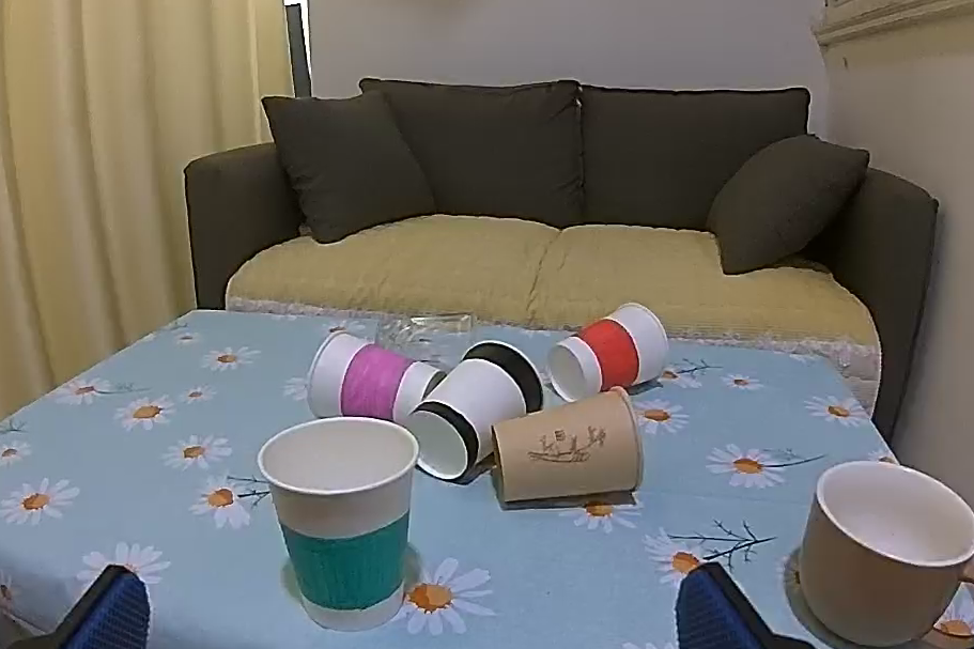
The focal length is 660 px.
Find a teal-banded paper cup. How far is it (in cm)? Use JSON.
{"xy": [340, 476], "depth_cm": 30.4}
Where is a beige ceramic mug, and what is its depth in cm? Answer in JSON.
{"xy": [928, 534], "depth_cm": 25.7}
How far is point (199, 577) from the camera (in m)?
0.360
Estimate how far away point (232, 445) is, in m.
0.508
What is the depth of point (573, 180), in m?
1.425
